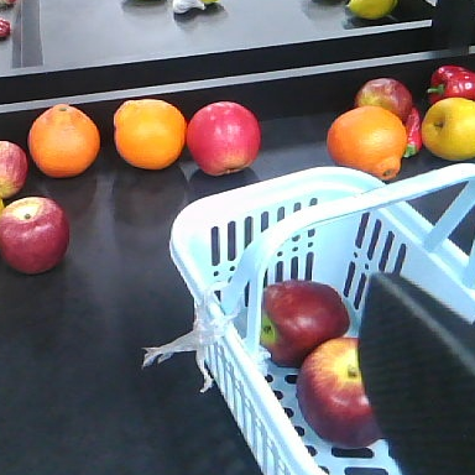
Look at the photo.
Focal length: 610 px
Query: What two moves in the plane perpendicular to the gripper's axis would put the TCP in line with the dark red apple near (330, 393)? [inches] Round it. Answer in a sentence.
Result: 5 inches to the right and 10 inches down should do it.
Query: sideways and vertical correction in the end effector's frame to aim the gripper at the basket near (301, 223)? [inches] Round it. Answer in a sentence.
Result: The in-plane displacement from the gripper axis to the basket near (301, 223) amounts to 3 inches to the right and 4 inches down.
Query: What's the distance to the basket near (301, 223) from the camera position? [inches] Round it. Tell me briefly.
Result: 14 inches or so.
